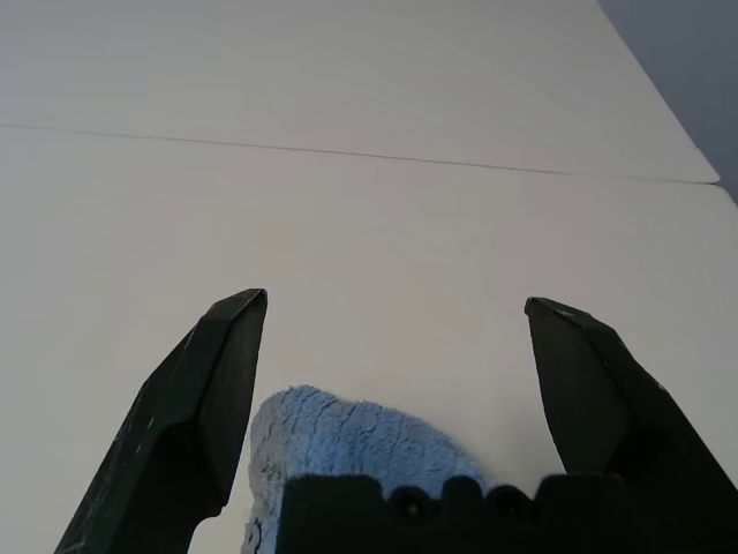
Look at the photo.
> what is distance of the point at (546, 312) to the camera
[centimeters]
Approximately 11.5cm.
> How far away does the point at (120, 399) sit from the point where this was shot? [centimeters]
Approximately 24.1cm.
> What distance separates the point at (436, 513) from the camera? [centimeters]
About 6.4cm.
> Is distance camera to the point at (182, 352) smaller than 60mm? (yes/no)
No.
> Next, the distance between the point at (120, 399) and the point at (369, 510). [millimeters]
Looks like 225mm.
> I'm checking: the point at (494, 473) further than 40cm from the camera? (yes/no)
No.
